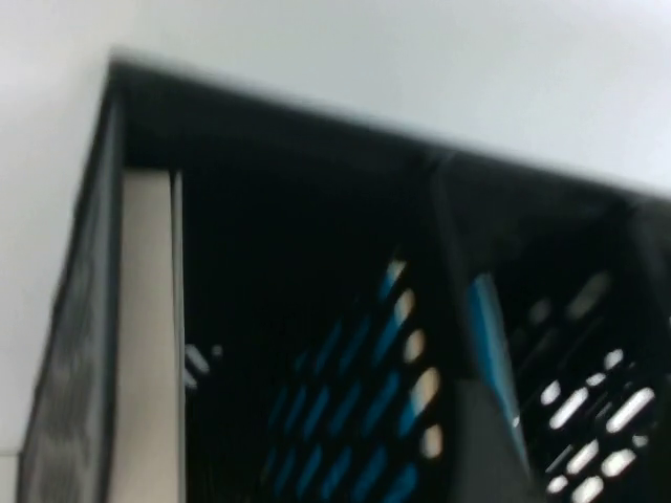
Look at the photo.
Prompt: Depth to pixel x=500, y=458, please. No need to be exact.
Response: 8 cm

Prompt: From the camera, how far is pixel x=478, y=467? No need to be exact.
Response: 8 cm

